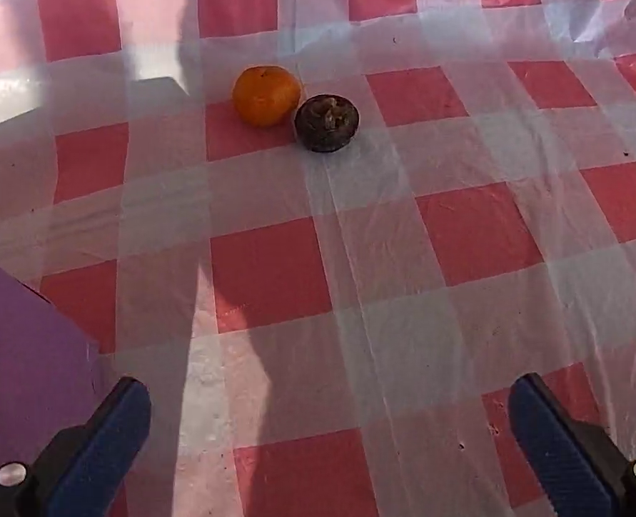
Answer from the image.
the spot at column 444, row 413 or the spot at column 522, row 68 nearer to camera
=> The spot at column 444, row 413
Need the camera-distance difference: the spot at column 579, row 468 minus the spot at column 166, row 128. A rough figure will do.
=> Around -21 centimeters
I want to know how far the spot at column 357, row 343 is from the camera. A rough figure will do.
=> Around 20 centimeters
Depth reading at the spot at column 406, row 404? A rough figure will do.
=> Around 18 centimeters
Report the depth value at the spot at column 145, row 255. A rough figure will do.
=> Around 23 centimeters
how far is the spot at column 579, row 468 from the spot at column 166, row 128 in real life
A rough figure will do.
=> Around 29 centimeters
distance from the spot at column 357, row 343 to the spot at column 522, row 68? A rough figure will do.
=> Around 25 centimeters
